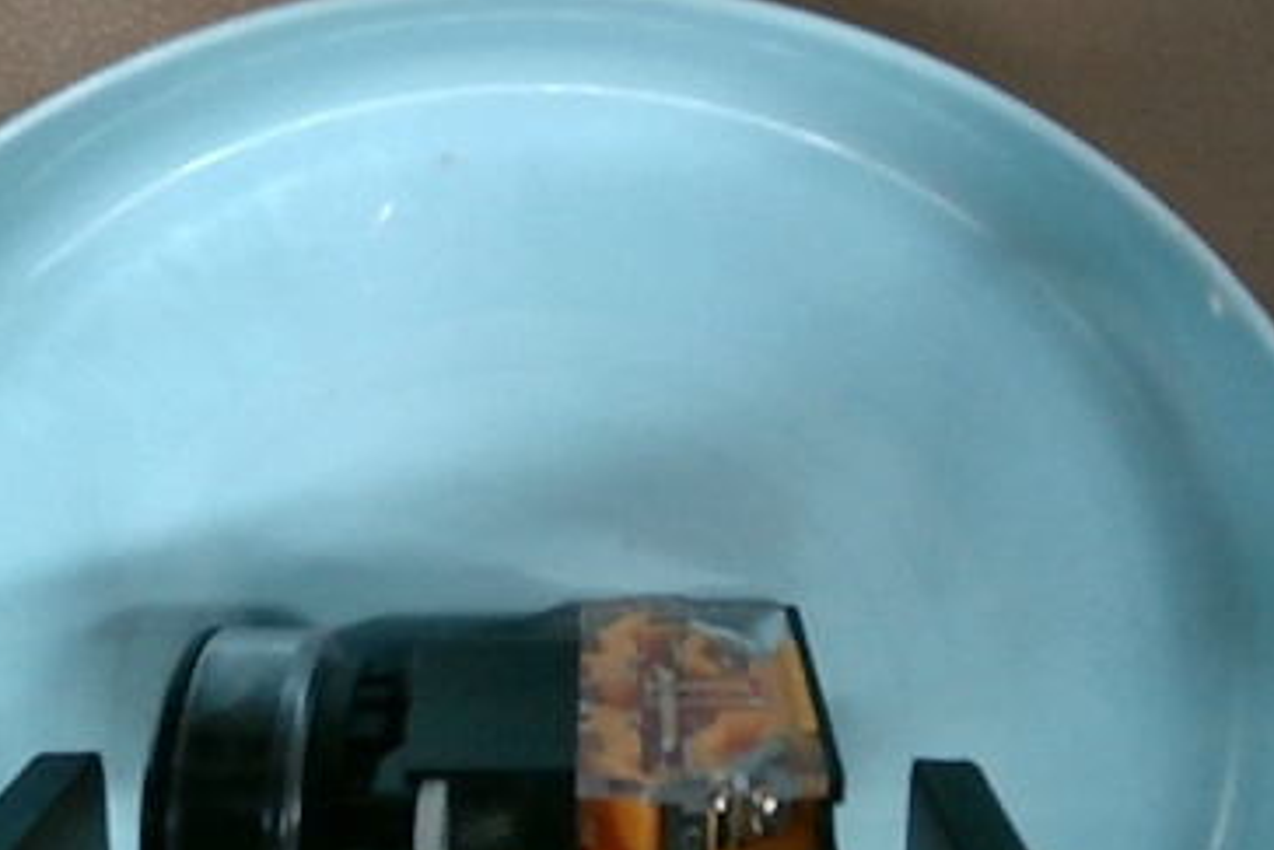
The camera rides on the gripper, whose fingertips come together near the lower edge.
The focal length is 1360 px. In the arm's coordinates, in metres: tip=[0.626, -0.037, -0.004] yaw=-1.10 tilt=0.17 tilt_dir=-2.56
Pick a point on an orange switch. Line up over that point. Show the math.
Orange switch: at (512, 813)
Where the gripper would land: (507, 831)
Gap right in the picture ≈ 0.002 m
Gap up in the picture ≈ 0.026 m
Picture right, in the arm's axes = (cos(yaw), sin(yaw)) = (cos(-1.10), sin(-1.10)) = (0.454, -0.891)
Picture up, in the arm's axes = (-sin(yaw), cos(yaw)) = (0.891, 0.454)
Move = gap right × picture right + gap up × picture up = 0.002 × (0.454, -0.891) + 0.026 × (0.891, 0.454) = (0.024, 0.010) m
Target = tip + move = (0.626, -0.037) + (0.024, 0.010) = (0.650, -0.027) m
Length of the move = √(0.024² + 0.010²) = 0.026 m
Lined up already (within 0.02 m)? 0.026 ≥ 0.02, so no
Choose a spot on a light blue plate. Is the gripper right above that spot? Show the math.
Light blue plate: at (512, 232)
Where the gripper would land: (507, 831)
Gap right in the picture ≈ 0.002 m
Gap up in the picture ≈ 0.075 m
Picture right, in the arm's axes = (cos(yaw), sin(yaw)) = (cos(-1.10), sin(-1.10)) = (0.454, -0.891)
Picture up, in the arm's axes = (-sin(yaw), cos(yaw)) = (0.891, 0.454)
Move = gap right × picture right + gap up × picture up = 0.002 × (0.454, -0.891) + 0.075 × (0.891, 0.454) = (0.068, 0.032) m
Target = tip + move = (0.626, -0.037) + (0.068, 0.032) = (0.694, -0.005) m
Length of the move = √(0.068² + 0.032²) = 0.075 m
Lined up (within 0.02 m)? 0.075 ≥ 0.02, so no
